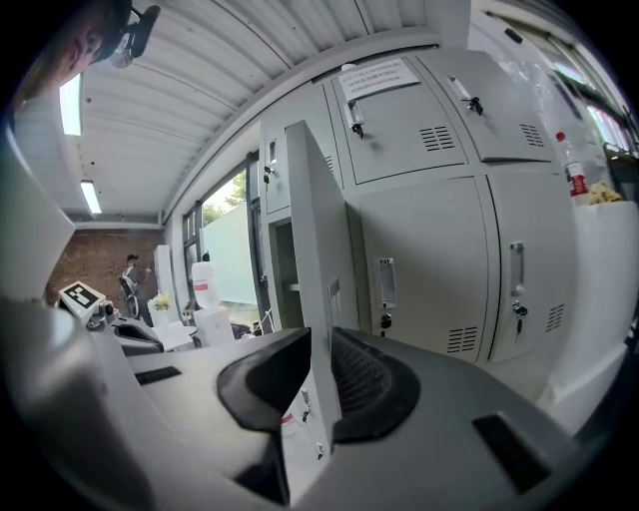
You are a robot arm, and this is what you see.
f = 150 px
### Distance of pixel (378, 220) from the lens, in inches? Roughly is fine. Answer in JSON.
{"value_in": 12}

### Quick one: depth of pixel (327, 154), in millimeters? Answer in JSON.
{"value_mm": 364}

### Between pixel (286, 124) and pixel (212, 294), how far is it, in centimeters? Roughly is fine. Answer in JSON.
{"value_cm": 158}

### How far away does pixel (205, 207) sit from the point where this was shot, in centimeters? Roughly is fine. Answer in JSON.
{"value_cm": 228}

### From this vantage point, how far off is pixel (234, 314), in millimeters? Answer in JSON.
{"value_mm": 1973}

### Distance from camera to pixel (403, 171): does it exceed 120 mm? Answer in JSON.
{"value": true}

